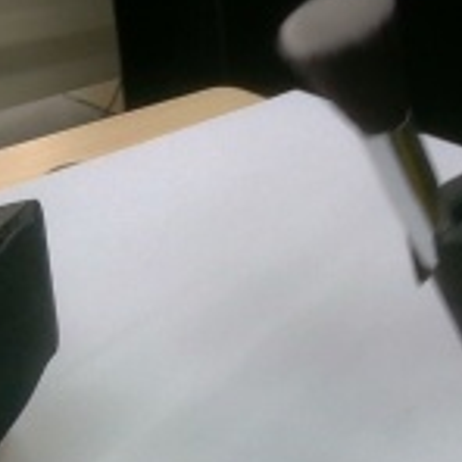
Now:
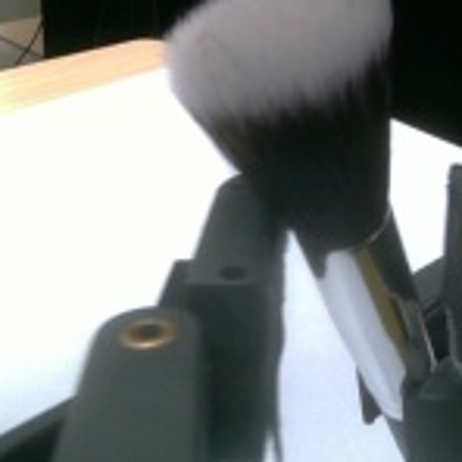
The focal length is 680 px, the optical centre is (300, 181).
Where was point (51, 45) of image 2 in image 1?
[132, 99]
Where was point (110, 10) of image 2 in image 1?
[184, 67]
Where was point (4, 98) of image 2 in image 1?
[100, 143]
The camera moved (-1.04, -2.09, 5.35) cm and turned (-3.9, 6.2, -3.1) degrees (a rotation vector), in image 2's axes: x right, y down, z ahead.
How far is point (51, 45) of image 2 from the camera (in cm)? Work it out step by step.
In image 1: (132, 99)
Lens distortion: small
With the camera's turn undone = (132, 99) rotated by (3.9, -6.2, 3.1) degrees = (55, 37)
Disparity in y = 37 − 45 = -8 px, too small to triangulate
Depth ≈ 141.0 cm
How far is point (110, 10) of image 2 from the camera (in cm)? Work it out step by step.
In image 1: (184, 67)
Lens distortion: small
With the camera's turn undone = (184, 67) rotated by (3.9, -6.2, 3.1) degrees = (112, 7)
Disparity in y = 7 − 10 = -3 px, too small to triangulate
Depth ≈ 144.3 cm
